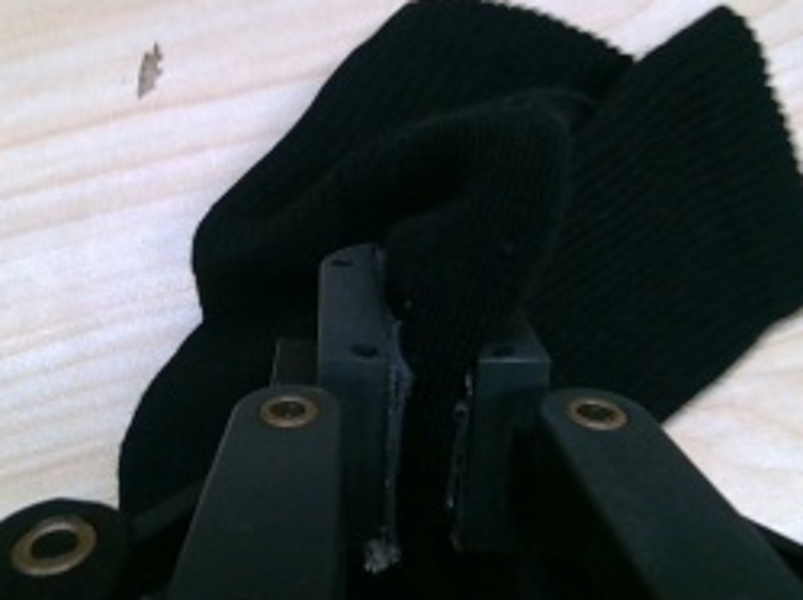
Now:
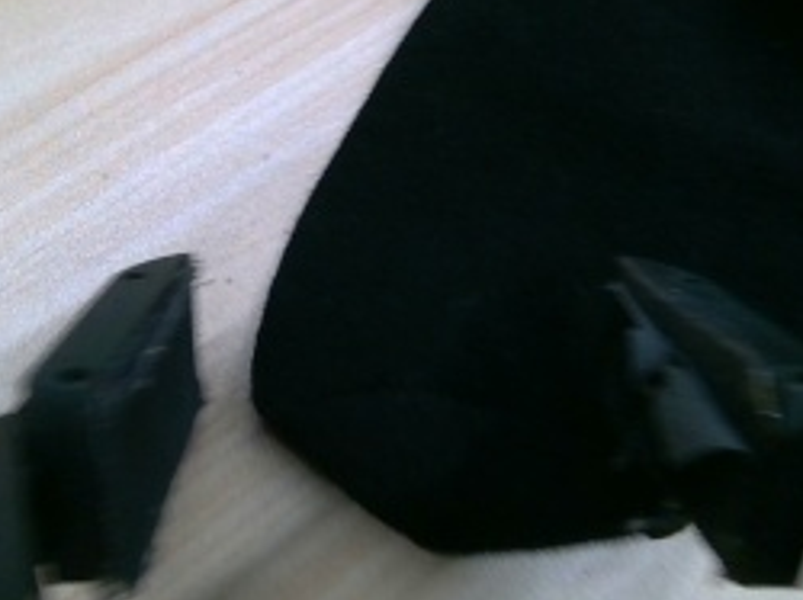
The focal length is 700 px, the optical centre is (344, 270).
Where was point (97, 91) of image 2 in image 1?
out of view
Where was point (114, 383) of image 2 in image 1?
on the gripper
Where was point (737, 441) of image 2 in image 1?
on the gripper
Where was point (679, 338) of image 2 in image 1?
on the gripper
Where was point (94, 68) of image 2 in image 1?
out of view
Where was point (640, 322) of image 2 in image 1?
on the gripper
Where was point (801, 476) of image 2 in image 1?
on the gripper
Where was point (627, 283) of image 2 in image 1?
on the gripper
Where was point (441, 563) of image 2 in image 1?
out of view
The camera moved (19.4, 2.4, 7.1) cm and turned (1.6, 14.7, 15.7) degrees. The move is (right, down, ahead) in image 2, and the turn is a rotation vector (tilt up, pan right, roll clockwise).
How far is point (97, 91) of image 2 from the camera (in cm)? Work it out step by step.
Same point in image 1: out of view, so can't triangulate
Estimated depth ≈ 12.7 cm
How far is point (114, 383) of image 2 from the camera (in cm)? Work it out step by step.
Same point in image 1: it moves with the camera, so can't triangulate
Estimated depth ≈ 7.0 cm
